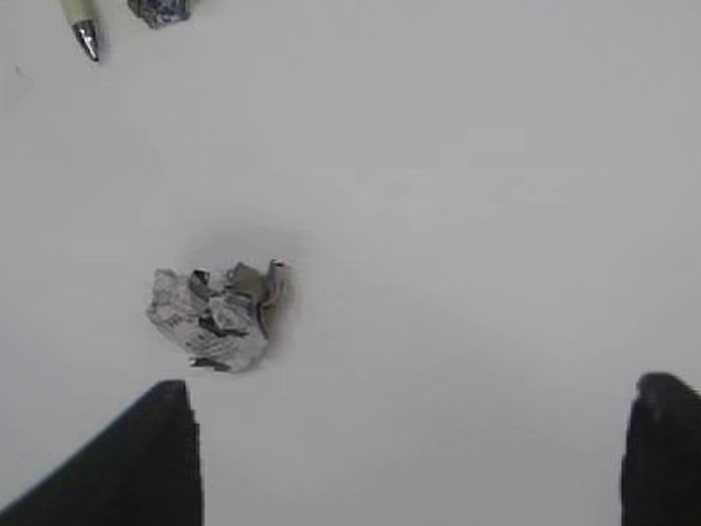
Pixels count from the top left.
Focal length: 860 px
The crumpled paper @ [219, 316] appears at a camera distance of 322 millimeters.
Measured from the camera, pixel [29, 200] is 365 millimeters away.
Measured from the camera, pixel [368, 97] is 354 millimeters away.
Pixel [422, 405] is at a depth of 333 millimeters.
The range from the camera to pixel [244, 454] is 339 millimeters.
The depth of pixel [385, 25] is 358 millimeters.
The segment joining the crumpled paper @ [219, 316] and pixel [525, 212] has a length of 124 millimeters.
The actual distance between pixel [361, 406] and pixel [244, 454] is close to 48 millimeters.
